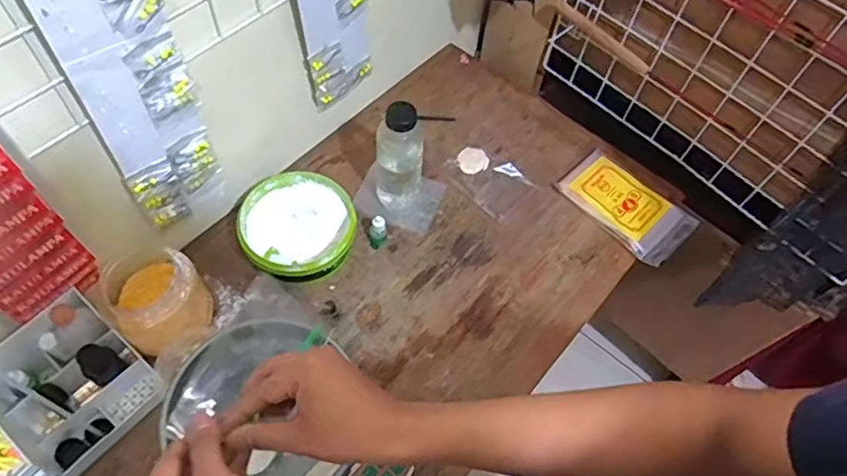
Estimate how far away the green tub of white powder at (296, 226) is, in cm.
83.7
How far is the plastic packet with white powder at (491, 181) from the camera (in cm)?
93.6
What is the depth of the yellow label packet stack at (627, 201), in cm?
91.5
